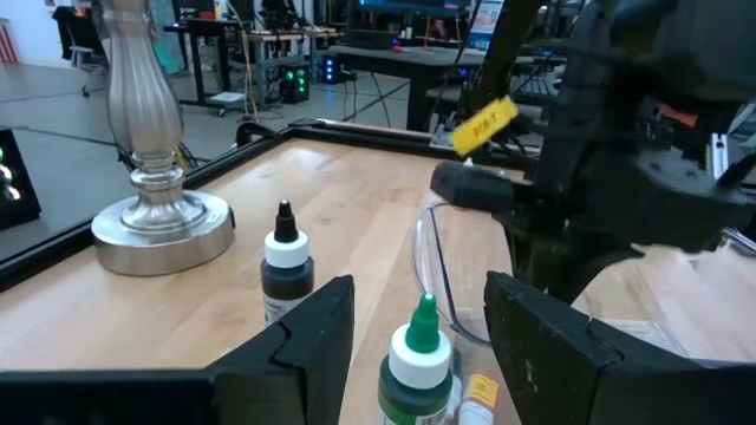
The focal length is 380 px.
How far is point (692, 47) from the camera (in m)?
0.139
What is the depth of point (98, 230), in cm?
35.5
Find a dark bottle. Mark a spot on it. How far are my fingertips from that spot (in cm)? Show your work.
Where the fingertips would meet: pixel (416, 283), depth ~ 11.0 cm
Dark bottle: pixel (287, 267), depth ~ 24.3 cm
Ahead = object depth - fingertip depth = 24.3 - 11.0 = 13.3 cm
Right of the fingertips ~ -6.9 cm
Down from the fingertips ~ 1.3 cm
Total distance = sqrt(ahead**2 + right**2 + down**2) = sqrt(13.3**2 + (-6.9)**2 + 1.3**2) = 15.0 cm
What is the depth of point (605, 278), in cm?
39.9
